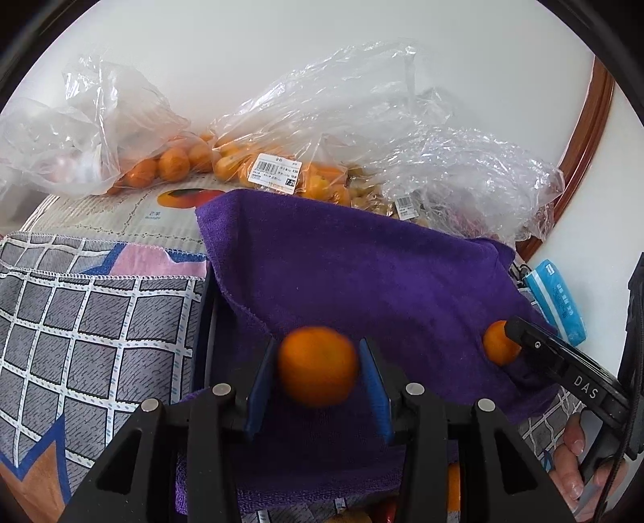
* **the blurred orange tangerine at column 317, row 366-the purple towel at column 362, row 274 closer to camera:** the blurred orange tangerine
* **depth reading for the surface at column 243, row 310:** 12.9 cm
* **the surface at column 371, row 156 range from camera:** 27.5 cm
